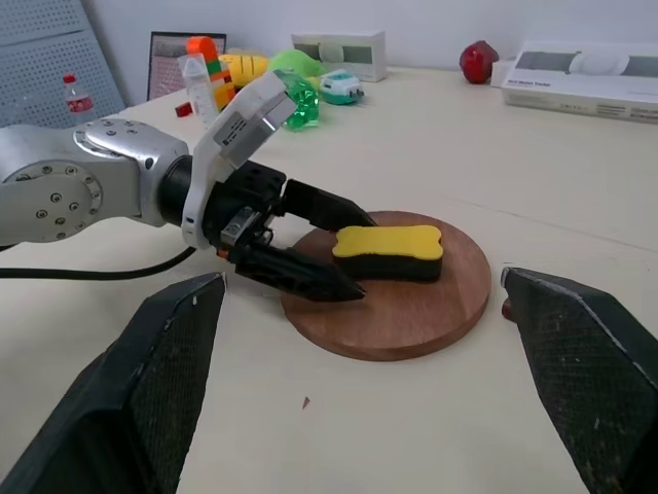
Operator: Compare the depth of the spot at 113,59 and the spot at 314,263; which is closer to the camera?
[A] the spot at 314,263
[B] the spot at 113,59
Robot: A
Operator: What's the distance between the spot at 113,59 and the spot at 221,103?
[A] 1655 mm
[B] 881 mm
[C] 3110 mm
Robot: B
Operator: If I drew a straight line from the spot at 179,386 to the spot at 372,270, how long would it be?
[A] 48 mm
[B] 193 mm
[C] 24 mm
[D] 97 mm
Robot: B
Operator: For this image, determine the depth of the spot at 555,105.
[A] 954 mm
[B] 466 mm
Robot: B
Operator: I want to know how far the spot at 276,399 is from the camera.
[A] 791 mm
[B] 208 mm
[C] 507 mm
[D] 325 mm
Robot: B
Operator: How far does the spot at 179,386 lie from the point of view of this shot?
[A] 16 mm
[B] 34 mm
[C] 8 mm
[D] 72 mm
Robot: D
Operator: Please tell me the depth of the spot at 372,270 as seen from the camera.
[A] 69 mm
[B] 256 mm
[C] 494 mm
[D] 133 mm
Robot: B
